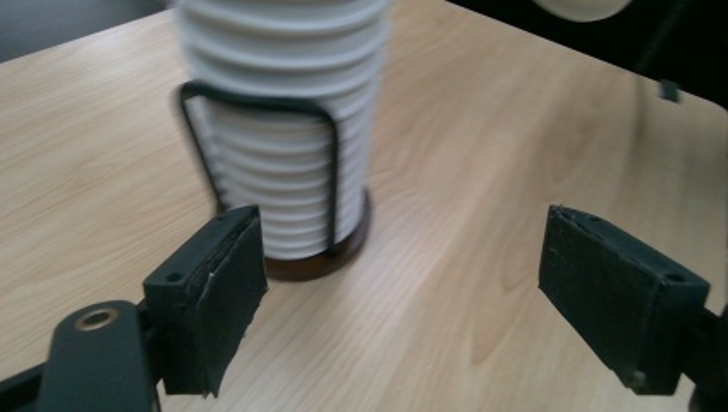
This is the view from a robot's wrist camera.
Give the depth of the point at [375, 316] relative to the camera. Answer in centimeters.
22.4 cm
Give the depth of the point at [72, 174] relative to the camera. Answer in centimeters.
26.8 cm
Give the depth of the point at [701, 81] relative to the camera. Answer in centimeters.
47.5 cm
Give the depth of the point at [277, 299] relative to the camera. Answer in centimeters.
22.5 cm
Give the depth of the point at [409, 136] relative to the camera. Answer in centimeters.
33.5 cm
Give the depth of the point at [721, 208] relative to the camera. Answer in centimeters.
31.7 cm
